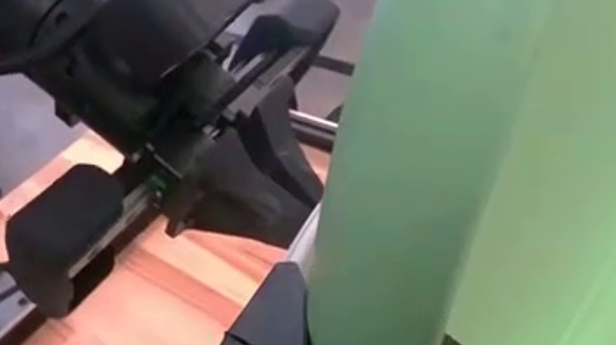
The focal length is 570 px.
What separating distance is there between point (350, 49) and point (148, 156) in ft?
7.044

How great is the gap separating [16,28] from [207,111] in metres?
0.081

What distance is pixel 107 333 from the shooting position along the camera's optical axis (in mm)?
464

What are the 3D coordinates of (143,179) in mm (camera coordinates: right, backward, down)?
(-62, -211, 3)

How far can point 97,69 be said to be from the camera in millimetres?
215

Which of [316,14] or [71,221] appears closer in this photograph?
[71,221]

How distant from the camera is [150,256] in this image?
519 mm

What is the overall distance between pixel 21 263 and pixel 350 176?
15.3cm

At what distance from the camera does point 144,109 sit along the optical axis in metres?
0.218

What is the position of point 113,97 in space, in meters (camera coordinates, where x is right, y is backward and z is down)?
(-0.075, -0.218, -0.029)

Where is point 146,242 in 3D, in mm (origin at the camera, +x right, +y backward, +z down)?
(-153, -534, 66)

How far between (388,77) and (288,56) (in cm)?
20.3

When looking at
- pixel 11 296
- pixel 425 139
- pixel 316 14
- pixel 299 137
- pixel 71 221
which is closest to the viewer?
pixel 425 139

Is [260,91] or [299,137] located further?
[299,137]

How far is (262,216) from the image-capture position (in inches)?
9.14

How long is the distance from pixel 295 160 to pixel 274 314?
0.543ft

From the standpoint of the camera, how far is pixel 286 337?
74mm

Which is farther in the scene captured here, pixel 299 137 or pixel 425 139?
pixel 299 137

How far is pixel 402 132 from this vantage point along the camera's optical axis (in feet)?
0.205

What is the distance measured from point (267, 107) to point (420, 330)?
0.620ft

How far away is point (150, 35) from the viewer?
0.196 meters

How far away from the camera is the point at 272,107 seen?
0.244 metres

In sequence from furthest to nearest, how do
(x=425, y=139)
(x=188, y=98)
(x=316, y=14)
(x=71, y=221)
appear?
(x=316, y=14), (x=188, y=98), (x=71, y=221), (x=425, y=139)
